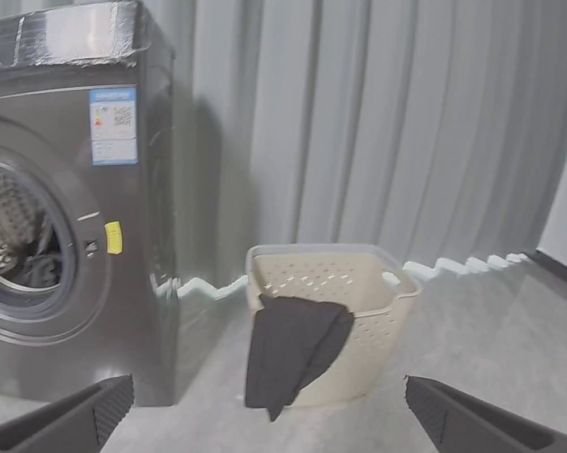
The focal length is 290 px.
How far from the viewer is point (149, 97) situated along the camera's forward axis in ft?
1.344

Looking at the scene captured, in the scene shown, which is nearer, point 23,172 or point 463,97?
point 23,172

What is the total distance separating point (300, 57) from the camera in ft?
2.931

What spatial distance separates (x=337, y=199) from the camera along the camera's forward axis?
3.730 ft

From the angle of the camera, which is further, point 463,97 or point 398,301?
point 463,97

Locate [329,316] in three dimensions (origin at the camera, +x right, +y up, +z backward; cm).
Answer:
(8.4, -16.2, -51.6)

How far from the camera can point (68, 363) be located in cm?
51.2

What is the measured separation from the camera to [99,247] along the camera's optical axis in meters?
0.446

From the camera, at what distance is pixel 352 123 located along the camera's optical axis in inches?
40.74

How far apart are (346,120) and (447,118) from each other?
48.0cm

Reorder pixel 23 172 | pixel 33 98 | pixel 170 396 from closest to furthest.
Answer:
pixel 33 98, pixel 23 172, pixel 170 396

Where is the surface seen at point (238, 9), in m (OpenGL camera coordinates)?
(-0.129, 0.671, -0.777)

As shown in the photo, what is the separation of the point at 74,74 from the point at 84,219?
0.228 meters

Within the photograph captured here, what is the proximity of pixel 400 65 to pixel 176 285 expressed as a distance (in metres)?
1.106

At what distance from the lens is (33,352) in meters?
0.481

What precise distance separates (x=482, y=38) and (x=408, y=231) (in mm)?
922

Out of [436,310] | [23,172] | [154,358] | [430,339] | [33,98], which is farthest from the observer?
[436,310]

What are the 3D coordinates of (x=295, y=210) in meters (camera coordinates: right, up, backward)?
(0.048, 0.063, -1.136)

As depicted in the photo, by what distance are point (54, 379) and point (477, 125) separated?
174.8 centimetres

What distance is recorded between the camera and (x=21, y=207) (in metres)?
0.638

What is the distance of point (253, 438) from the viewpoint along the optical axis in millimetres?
605

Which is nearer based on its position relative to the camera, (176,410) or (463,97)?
(176,410)

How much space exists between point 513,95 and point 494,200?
0.536 meters
